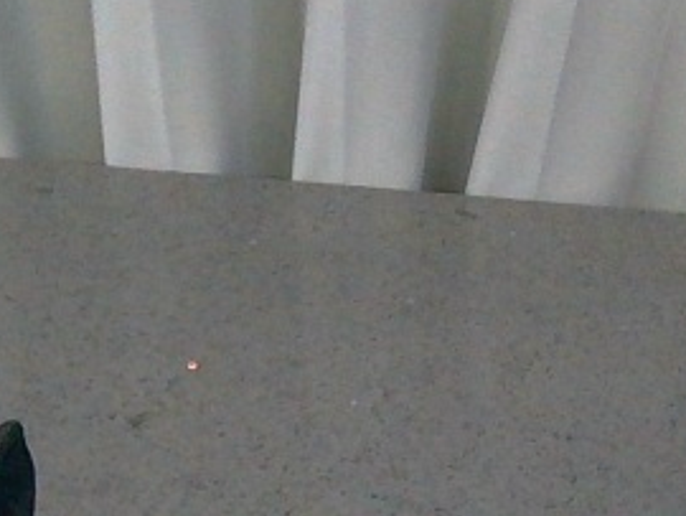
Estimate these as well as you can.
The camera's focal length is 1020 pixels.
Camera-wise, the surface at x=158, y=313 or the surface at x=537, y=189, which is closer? The surface at x=158, y=313 is closest.
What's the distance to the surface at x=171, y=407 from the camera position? Roughly 49.8 cm from the viewpoint.
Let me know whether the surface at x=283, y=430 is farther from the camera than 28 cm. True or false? True.
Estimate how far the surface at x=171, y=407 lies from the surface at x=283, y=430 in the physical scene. Somewhere around 5.7 cm.
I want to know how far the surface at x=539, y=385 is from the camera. Estimated at 52.1 cm.
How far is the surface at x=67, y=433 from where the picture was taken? Maybe 48.1 cm.
